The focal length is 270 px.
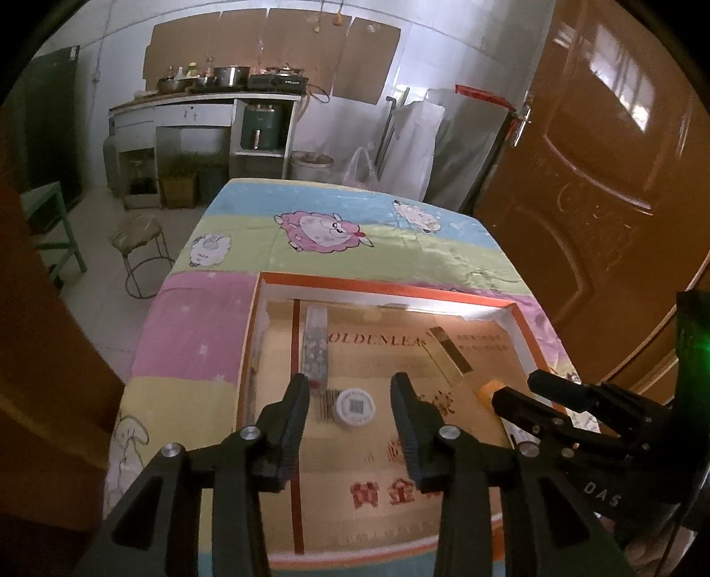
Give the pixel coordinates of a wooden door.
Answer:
[598,200]

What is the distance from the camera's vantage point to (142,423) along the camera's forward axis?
143 millimetres

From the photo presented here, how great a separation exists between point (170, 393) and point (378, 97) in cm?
203.5

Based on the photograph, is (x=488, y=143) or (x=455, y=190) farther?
(x=455, y=190)

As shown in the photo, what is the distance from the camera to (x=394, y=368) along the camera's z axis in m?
0.231

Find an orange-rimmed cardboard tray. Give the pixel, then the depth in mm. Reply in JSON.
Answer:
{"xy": [385, 289], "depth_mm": 263}

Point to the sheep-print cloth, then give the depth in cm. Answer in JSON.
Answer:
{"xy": [355, 249], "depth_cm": 34.8}

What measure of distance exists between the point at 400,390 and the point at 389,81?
2071 mm

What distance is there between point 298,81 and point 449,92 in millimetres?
983

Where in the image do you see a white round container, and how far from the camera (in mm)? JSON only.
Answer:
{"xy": [353, 406], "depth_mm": 184}

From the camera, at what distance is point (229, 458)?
0.065 m

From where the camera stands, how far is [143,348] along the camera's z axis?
0.183 m

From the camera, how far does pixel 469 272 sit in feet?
1.252

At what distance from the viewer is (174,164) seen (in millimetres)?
1316

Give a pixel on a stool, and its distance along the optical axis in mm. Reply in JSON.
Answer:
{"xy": [137, 240], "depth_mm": 801}

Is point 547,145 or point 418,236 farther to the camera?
point 547,145

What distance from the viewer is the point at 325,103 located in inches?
56.06

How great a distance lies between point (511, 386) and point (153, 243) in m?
1.572

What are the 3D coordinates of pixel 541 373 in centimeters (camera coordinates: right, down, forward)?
(14.5, 4.9, 16.7)

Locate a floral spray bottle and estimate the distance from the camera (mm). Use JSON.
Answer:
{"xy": [313, 344], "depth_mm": 203}

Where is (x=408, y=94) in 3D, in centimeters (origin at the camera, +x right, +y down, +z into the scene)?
(40.5, -153.3, 145.4)

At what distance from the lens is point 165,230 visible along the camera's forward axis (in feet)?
4.116

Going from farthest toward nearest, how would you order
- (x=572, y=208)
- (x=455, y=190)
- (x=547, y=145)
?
(x=455, y=190) > (x=547, y=145) > (x=572, y=208)
